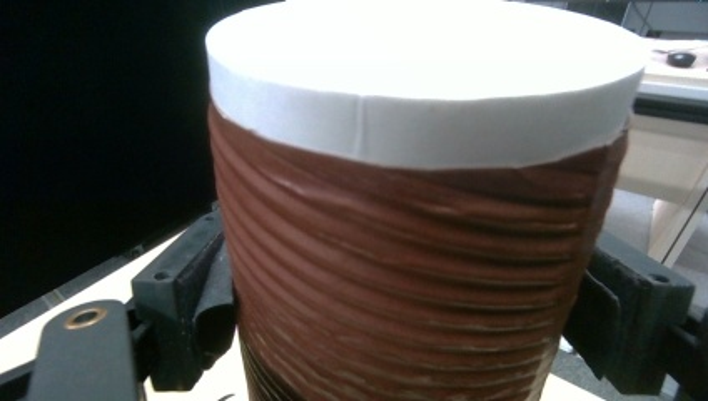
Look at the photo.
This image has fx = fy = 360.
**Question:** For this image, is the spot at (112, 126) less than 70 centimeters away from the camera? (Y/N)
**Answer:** N

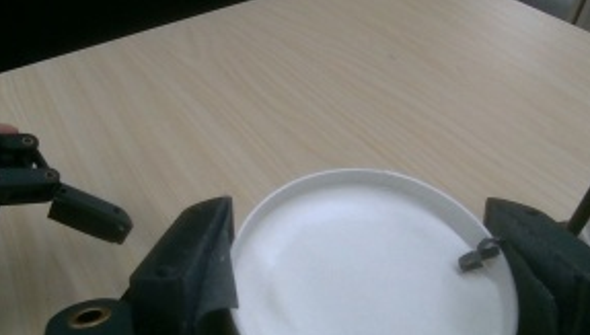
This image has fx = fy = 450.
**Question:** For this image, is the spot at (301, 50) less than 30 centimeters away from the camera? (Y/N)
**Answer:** N

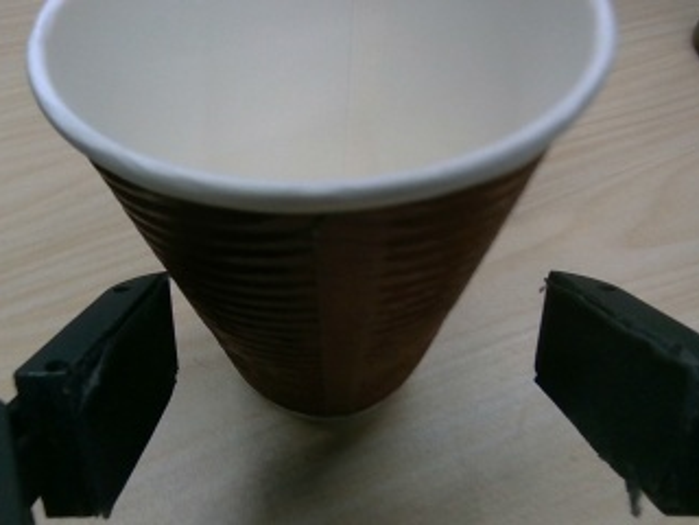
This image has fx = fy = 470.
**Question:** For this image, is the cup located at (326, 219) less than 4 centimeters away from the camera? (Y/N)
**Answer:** N

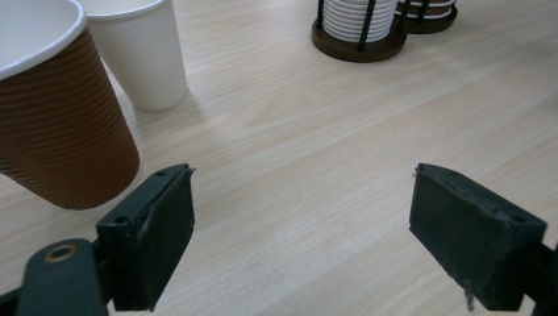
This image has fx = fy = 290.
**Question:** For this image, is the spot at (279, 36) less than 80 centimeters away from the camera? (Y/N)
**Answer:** Y

